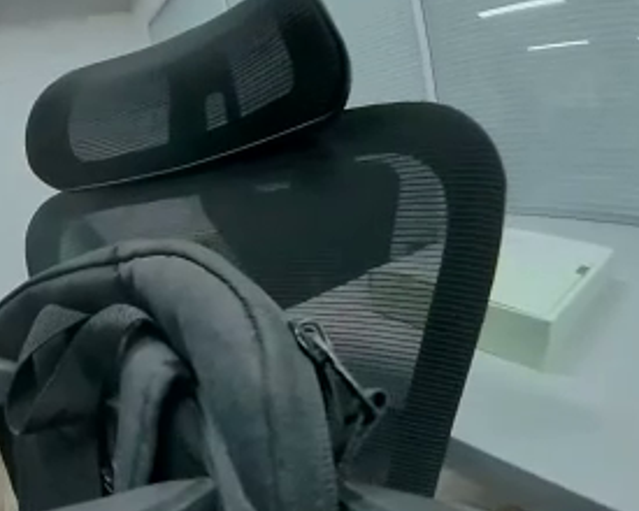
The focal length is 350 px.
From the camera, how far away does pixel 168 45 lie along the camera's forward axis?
0.319 metres

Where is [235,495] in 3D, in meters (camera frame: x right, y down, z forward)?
(-0.022, 0.068, 0.082)

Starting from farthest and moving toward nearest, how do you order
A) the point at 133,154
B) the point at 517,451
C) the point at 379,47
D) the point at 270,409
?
the point at 379,47
the point at 133,154
the point at 517,451
the point at 270,409

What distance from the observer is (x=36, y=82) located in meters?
1.952

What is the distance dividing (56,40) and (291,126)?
2.974 meters

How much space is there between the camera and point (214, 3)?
5.652 ft

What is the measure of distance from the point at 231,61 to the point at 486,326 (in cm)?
33.8

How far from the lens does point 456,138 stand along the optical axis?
23.1 centimetres

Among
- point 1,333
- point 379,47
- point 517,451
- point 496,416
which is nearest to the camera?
point 1,333

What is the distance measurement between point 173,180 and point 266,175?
9.8 cm

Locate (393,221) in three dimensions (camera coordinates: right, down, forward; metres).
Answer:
(0.053, -0.024, 0.251)

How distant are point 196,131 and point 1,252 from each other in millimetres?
2652

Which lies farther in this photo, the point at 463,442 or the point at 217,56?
the point at 217,56

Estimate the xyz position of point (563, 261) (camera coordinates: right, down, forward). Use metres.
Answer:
(0.326, -0.002, 0.433)

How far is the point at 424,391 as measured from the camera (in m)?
0.223

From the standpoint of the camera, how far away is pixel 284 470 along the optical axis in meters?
0.082

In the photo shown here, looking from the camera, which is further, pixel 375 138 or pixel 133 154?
pixel 133 154

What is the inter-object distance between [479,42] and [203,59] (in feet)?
3.339

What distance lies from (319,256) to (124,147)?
23.0 centimetres

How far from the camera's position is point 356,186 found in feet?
0.861

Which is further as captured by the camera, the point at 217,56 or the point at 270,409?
the point at 217,56

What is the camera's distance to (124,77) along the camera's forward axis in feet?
1.058

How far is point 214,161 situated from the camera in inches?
11.59
